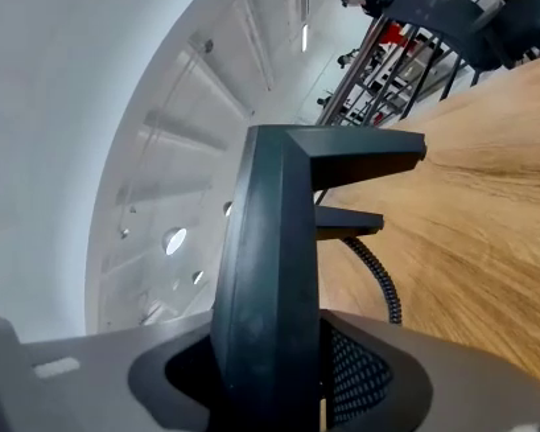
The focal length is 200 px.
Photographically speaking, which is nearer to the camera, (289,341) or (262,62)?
(289,341)

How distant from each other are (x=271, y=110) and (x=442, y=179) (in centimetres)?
578.7

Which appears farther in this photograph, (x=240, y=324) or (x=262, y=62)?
(x=262, y=62)

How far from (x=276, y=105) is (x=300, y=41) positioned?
72.20 inches

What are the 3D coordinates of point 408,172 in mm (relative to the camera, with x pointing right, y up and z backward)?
(253, 80, -313)

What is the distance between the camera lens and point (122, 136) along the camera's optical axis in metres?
1.150

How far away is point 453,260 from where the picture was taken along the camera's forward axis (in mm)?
150

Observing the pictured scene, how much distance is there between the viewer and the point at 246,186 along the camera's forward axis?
10.0 centimetres

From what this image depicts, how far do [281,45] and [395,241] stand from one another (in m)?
5.836

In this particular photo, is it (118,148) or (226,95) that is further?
(226,95)

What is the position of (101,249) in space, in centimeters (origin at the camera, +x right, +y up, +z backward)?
(-150.9, -29.5, -149.2)

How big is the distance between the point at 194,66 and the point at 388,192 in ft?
11.841

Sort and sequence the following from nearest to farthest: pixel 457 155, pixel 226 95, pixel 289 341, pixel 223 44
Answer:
pixel 289 341
pixel 457 155
pixel 223 44
pixel 226 95

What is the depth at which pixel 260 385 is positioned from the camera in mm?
65

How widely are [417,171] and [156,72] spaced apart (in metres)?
1.542

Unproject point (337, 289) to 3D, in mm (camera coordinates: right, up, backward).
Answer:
(127, -142, -355)

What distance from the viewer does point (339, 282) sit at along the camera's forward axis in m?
0.362

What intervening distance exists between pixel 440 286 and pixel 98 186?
1.755 m

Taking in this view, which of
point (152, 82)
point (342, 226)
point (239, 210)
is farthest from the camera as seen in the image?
point (152, 82)

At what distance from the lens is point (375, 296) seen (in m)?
0.242

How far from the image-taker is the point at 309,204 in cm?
9.8

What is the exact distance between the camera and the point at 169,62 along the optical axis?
109.1 centimetres

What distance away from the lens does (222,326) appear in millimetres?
75
